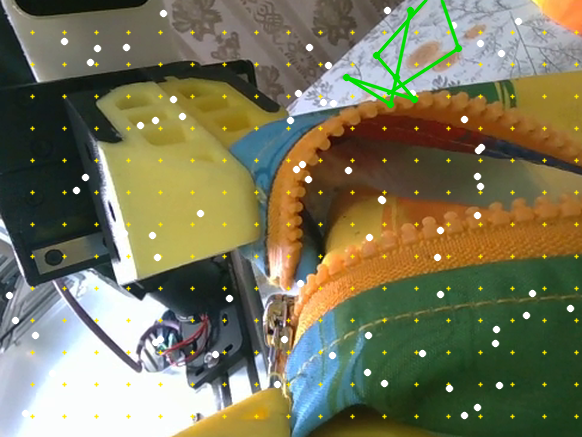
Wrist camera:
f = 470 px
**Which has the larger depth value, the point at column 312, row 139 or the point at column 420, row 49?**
point at column 420, row 49

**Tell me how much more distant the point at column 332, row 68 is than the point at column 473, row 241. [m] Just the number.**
0.552

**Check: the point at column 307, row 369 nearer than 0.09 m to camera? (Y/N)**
Y

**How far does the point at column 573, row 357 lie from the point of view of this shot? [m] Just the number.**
0.068

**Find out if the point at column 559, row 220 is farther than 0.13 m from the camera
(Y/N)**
N

